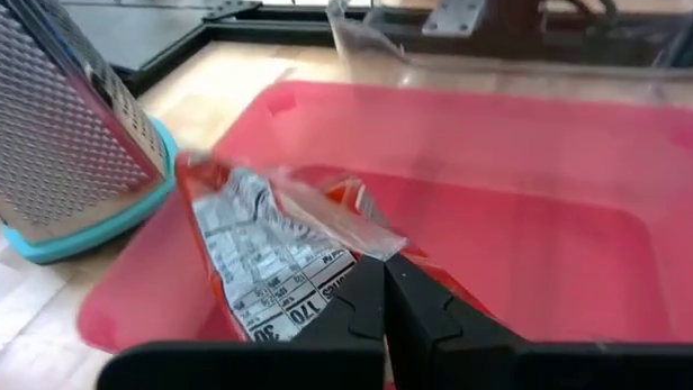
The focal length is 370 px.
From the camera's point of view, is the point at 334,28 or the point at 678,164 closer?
the point at 678,164

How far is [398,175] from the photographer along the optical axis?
0.821ft

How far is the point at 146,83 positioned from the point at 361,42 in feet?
0.963

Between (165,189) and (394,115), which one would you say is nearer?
(394,115)

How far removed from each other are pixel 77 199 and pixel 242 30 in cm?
31.4

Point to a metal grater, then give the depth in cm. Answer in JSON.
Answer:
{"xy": [64, 141], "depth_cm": 20.3}

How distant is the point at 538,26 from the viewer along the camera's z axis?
1.114 feet

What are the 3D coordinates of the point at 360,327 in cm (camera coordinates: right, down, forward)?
(0.2, 2.3, 6.2)

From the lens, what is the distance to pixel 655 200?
0.646 feet

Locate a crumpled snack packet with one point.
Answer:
(268,259)

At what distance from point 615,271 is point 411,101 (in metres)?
0.145

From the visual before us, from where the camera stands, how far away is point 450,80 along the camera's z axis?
340 mm

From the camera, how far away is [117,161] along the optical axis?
0.227 meters

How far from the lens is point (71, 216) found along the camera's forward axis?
224mm

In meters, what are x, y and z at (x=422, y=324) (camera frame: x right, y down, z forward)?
(0.014, 0.023, 0.065)

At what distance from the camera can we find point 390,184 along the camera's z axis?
24.9 centimetres

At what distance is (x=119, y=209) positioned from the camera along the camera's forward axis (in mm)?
239

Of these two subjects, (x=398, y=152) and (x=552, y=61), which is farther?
(x=552, y=61)

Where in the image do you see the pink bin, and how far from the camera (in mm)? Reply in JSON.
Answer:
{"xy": [527, 173], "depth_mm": 217}

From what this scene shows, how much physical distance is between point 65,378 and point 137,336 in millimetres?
49
